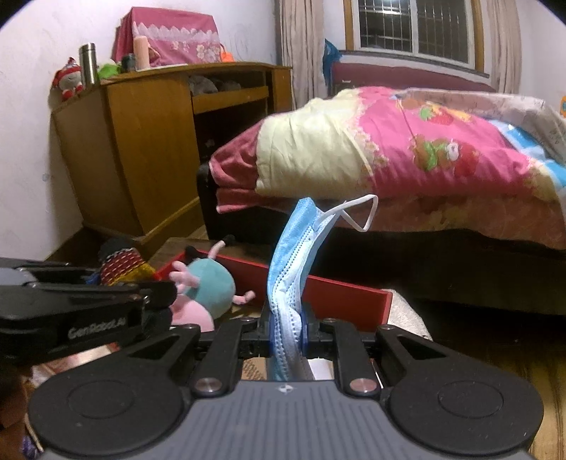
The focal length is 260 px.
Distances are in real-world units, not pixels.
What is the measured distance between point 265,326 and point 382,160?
0.31 metres

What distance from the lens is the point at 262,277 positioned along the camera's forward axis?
12.84 inches

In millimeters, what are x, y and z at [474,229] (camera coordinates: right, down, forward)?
(308, -27, 350)

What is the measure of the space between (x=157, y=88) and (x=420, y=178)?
77.7 cm

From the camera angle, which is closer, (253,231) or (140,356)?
(140,356)

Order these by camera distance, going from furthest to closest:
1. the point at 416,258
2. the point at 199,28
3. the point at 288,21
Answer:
the point at 288,21, the point at 199,28, the point at 416,258

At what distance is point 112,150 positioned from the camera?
23.23 inches

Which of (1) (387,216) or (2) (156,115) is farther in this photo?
(2) (156,115)

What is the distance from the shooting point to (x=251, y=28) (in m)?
1.73

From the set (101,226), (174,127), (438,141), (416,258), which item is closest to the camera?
(438,141)

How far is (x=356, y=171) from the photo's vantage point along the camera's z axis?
1.151 feet

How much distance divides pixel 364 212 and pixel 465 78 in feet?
9.02

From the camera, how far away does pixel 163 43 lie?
2.943ft

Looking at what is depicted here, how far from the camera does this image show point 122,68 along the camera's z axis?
612mm

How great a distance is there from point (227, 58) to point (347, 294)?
176.6cm

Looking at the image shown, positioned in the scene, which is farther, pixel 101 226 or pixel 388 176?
pixel 101 226

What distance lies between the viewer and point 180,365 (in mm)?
67

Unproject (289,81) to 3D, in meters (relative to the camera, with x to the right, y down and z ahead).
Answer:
(0.029, -1.072, 1.483)

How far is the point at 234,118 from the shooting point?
4.495 ft

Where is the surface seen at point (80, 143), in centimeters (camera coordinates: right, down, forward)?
(-68.4, -34.5, 63.3)

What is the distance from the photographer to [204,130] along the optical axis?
52.24 inches

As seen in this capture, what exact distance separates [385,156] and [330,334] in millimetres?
316

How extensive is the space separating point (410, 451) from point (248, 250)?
0.46m
